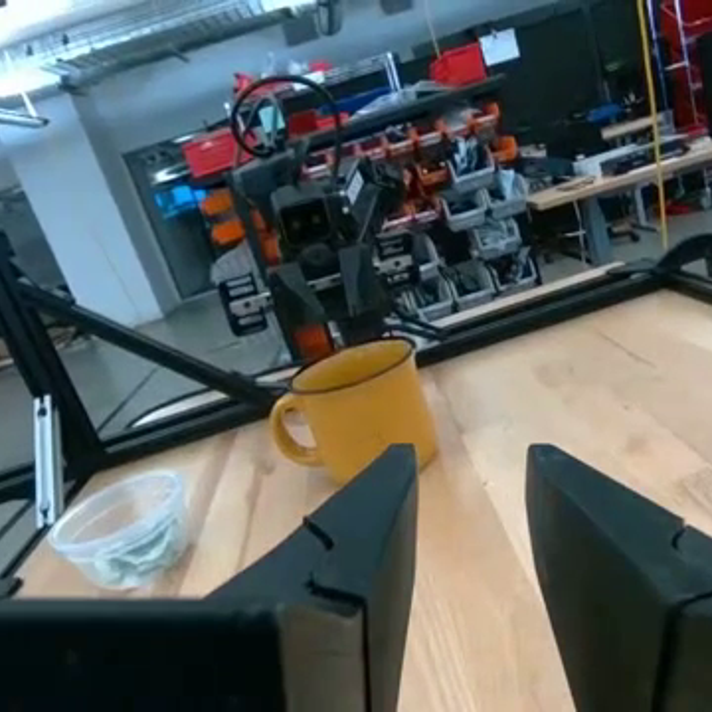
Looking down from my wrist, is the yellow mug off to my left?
yes
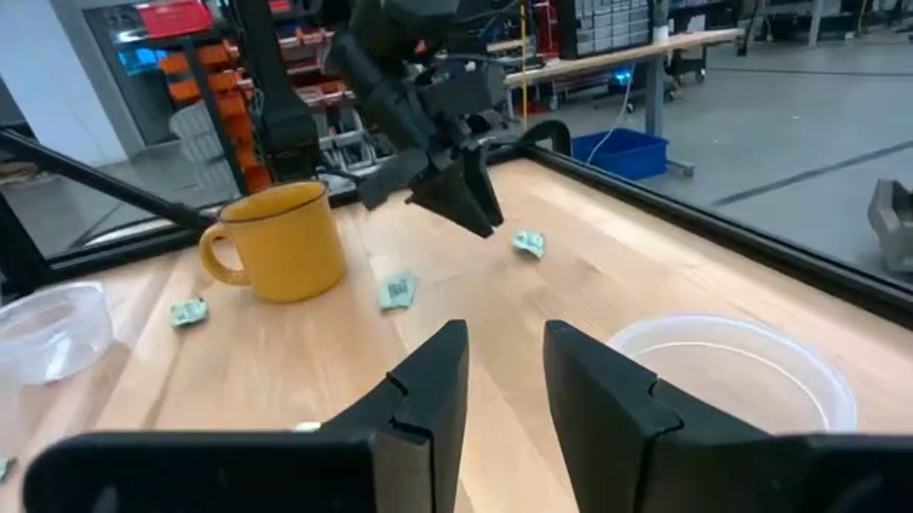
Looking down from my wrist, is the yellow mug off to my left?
yes
